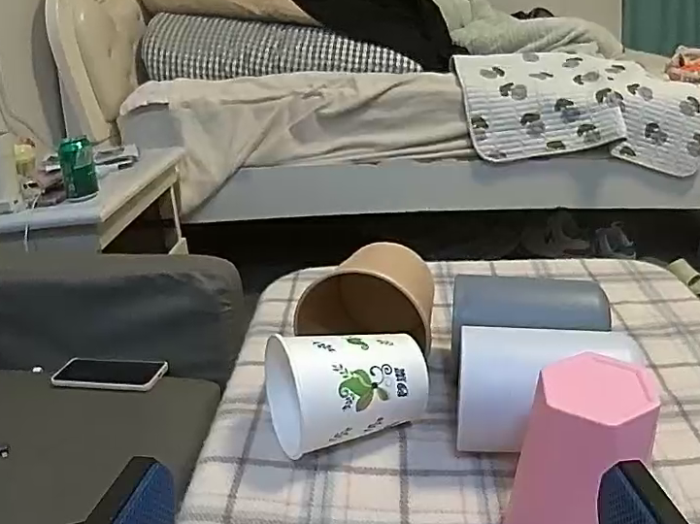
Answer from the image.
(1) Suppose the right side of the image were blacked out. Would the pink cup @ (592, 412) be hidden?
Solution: yes
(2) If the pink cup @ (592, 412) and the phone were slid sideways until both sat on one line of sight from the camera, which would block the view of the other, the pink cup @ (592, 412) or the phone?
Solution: the pink cup
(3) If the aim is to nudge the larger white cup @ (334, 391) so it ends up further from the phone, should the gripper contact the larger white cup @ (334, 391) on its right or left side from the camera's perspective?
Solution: left
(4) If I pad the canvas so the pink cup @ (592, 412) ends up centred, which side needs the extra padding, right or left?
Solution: right
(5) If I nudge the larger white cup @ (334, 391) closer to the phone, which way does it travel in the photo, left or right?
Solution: left
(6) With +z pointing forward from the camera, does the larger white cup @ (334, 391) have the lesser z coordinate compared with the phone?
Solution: yes
